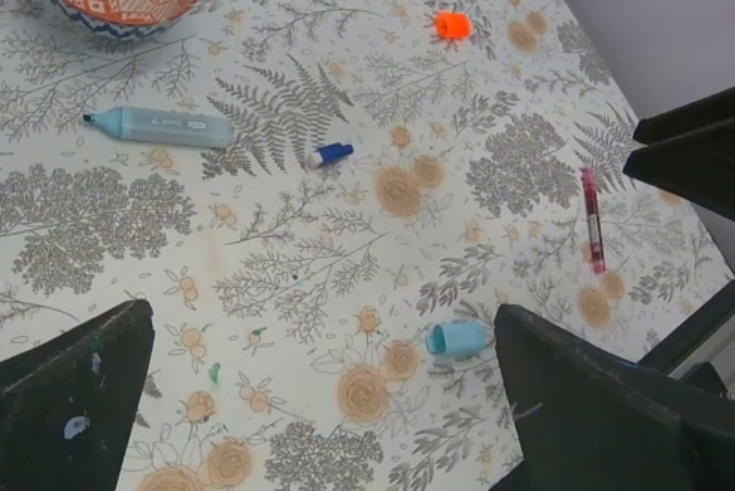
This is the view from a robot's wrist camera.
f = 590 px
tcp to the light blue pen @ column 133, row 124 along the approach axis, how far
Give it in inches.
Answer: 9.3 in.
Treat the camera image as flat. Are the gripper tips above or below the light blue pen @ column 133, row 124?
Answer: Below.
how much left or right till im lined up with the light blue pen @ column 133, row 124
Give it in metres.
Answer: Left by 0.134 m.
